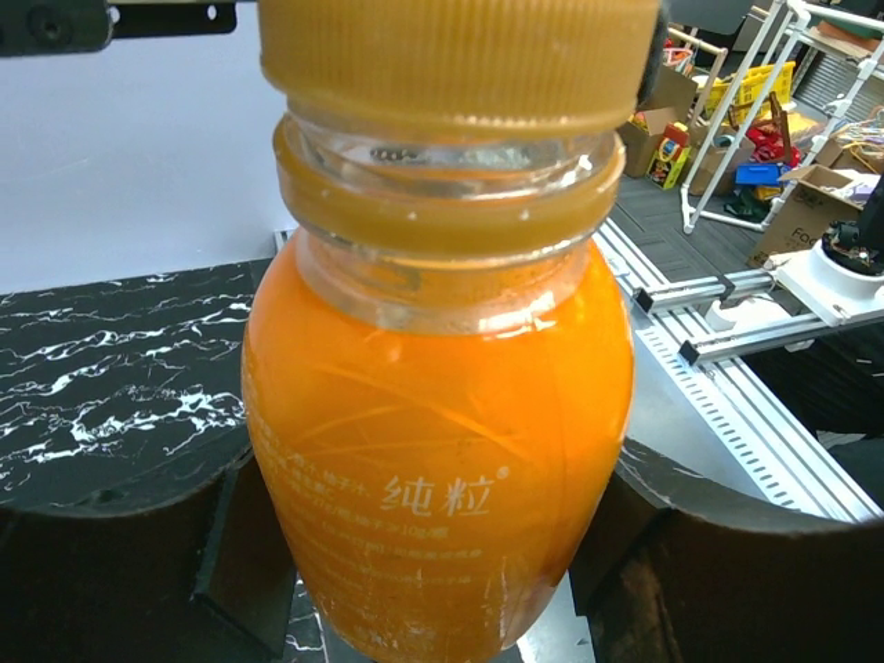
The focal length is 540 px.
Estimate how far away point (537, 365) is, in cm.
6.9
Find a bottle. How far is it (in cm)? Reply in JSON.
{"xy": [437, 348], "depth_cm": 6.5}
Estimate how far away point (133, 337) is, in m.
0.68
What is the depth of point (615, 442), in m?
0.08
